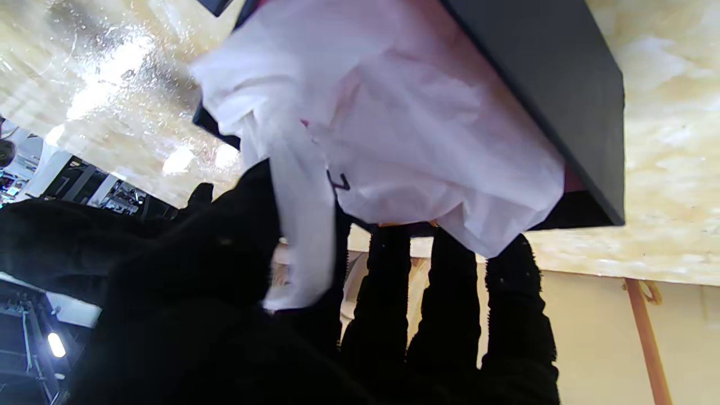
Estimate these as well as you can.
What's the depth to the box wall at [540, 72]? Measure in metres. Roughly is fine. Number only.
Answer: 0.08
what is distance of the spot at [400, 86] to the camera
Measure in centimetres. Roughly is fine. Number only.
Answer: 8
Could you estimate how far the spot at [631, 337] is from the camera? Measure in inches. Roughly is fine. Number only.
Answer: 12
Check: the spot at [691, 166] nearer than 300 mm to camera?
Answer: yes
